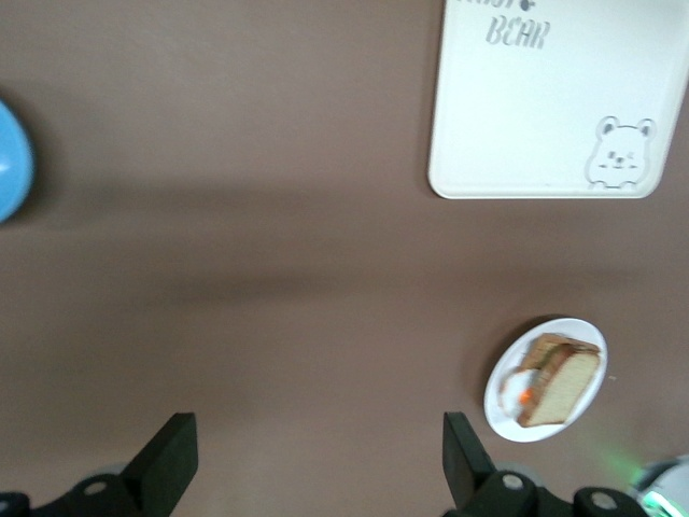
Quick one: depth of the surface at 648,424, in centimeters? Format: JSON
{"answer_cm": 82.6}

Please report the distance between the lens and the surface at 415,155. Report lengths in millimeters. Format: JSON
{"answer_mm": 499}

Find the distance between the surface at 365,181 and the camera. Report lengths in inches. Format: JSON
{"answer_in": 19.3}

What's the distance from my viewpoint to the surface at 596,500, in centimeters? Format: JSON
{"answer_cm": 9.5}

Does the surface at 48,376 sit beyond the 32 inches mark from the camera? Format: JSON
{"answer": false}

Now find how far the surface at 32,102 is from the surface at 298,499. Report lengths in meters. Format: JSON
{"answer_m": 0.587}

